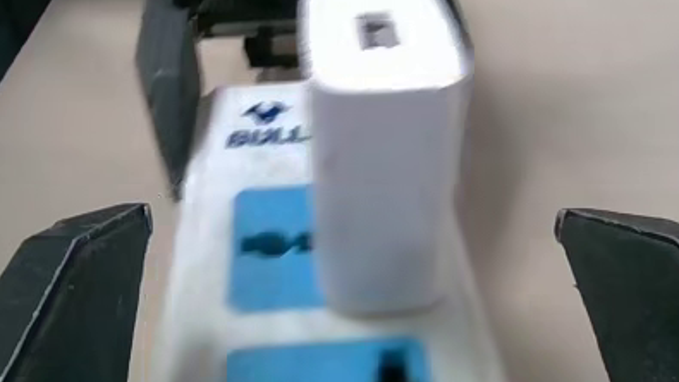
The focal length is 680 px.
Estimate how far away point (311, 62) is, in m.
0.099
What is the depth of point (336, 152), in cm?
9.8
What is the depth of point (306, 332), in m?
0.113
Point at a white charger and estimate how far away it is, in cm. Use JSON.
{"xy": [384, 54], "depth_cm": 10.0}
